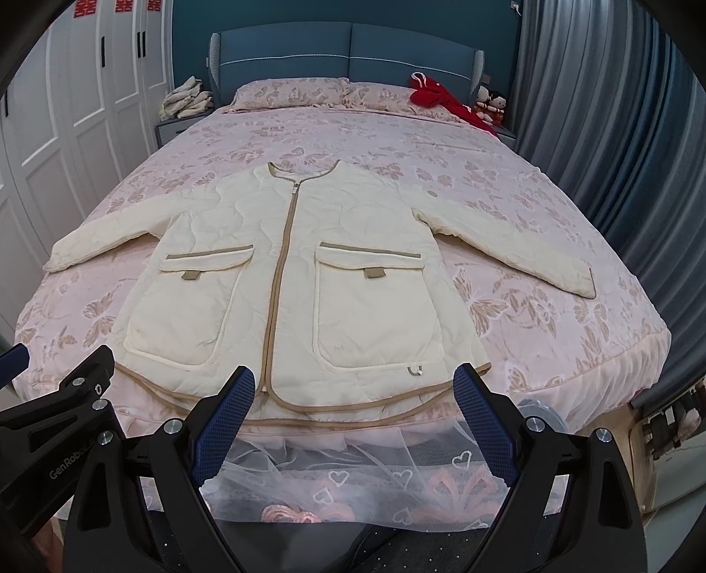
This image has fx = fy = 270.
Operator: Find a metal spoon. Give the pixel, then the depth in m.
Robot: no metal spoon in this image
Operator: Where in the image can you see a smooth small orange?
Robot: not in frame
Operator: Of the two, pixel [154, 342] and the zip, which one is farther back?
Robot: zip
